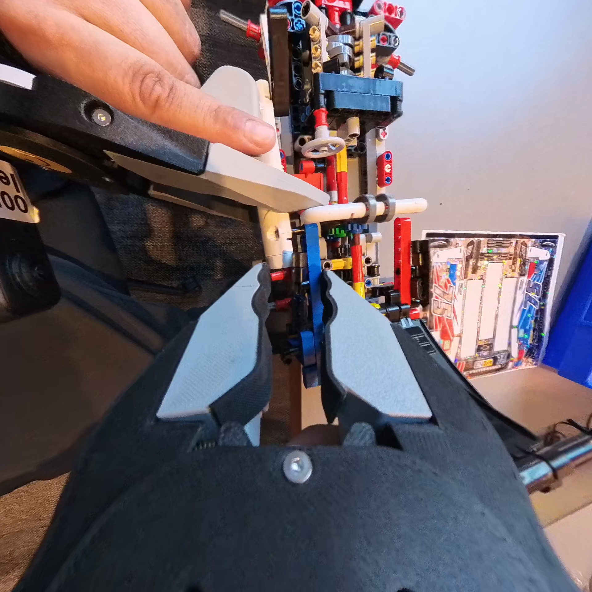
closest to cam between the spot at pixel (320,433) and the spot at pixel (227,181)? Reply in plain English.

The spot at pixel (227,181) is closer.

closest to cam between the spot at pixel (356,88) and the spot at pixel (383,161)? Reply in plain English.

The spot at pixel (356,88) is closer.

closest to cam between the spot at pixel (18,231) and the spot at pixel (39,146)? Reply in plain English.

The spot at pixel (39,146) is closer.

